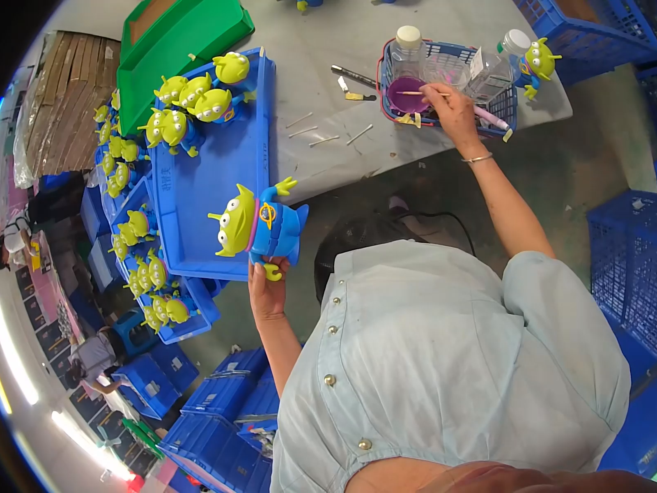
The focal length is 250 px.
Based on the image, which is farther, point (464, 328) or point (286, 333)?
point (286, 333)

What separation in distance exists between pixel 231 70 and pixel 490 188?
54.2 cm

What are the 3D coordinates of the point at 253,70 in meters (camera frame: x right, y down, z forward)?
(-0.188, -0.392, 0.454)

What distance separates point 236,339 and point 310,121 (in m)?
1.791

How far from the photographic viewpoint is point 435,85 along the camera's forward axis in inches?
12.43

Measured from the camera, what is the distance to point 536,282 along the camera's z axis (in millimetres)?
181

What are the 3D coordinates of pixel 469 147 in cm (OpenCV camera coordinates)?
(20.6, -15.2, 31.6)

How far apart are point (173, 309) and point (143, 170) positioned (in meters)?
0.537

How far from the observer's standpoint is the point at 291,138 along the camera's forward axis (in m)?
0.554

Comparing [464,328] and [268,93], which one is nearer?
[464,328]

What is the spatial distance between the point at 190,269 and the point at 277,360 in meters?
0.403

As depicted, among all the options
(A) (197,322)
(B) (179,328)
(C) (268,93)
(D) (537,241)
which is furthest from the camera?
(B) (179,328)

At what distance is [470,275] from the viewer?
0.294 metres

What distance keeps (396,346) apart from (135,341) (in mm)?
2666

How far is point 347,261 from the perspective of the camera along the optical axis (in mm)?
406

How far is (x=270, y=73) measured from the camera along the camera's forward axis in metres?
0.513

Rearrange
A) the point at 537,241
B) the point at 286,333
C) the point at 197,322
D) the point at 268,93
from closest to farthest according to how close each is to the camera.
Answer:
1. the point at 537,241
2. the point at 286,333
3. the point at 268,93
4. the point at 197,322

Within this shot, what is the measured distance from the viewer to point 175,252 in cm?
67.6

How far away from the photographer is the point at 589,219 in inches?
38.19

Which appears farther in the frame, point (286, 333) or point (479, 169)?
point (286, 333)

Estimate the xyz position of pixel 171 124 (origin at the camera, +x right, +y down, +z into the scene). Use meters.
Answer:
(-0.391, -0.287, 0.472)

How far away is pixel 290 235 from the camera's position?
1.232 feet

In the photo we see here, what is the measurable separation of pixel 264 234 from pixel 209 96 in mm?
362
